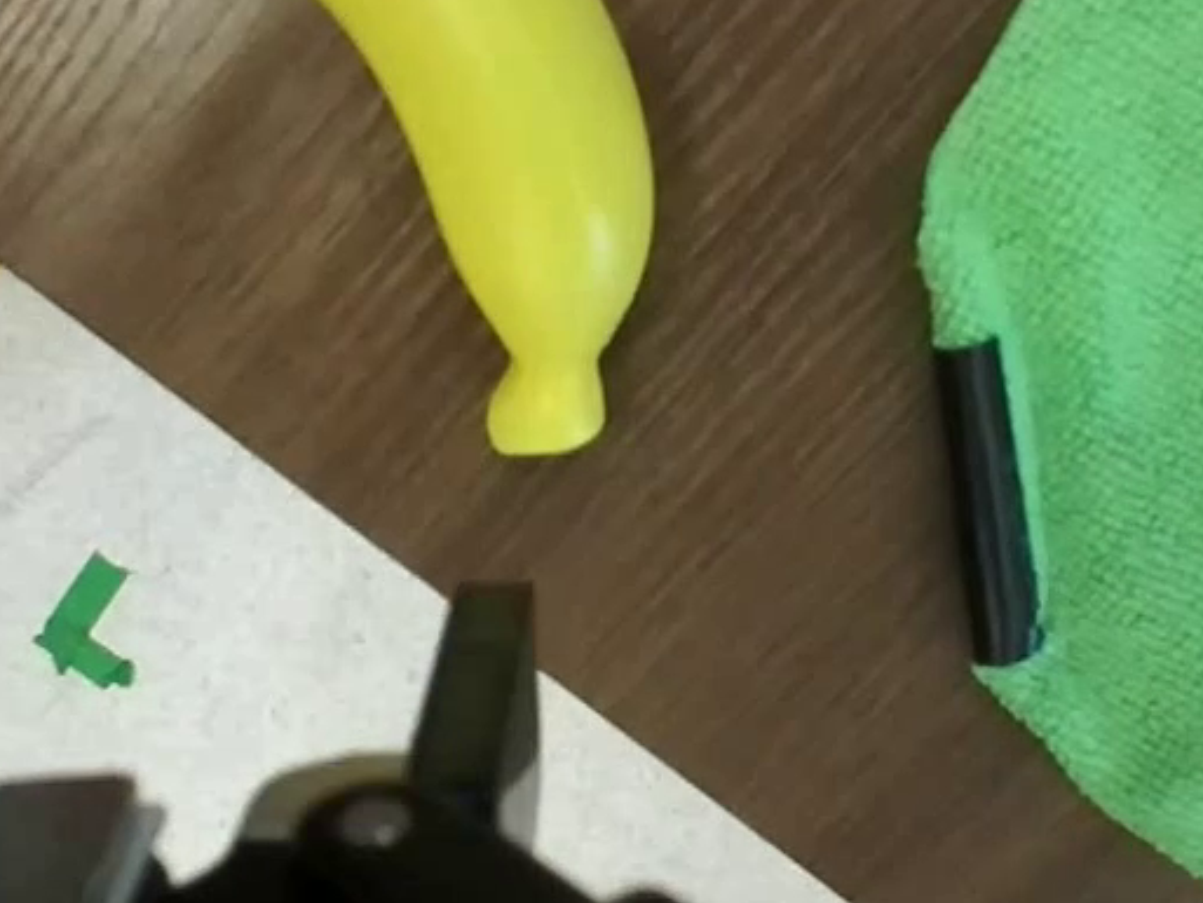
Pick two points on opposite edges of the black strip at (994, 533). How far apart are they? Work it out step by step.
Actual size ≈ 4.9 cm
Endpoints: (968, 343), (1012, 664)
Size in the image = √((1012 − 968)² + (664 − 343)²) = 324 px
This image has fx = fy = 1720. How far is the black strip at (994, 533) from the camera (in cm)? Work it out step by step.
Distance from the camera = focal length × actual size / size in the image = 1720 × 4.9 / 324 = 26.0 cm
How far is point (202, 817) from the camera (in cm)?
104.1
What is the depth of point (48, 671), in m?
1.012
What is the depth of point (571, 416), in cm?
23.4
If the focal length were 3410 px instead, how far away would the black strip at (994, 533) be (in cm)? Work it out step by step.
Distance from the camera = focal length × actual size / size in the image = 3410 × 4.9 / 324 = 51.6 cm
